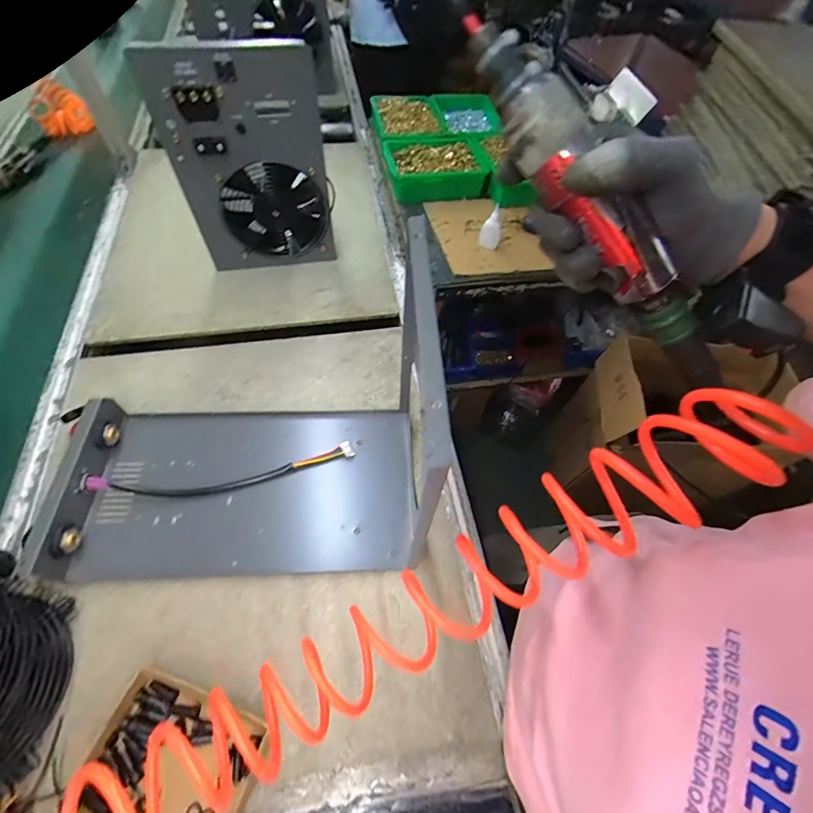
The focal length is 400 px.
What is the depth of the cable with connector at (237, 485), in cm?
63.2
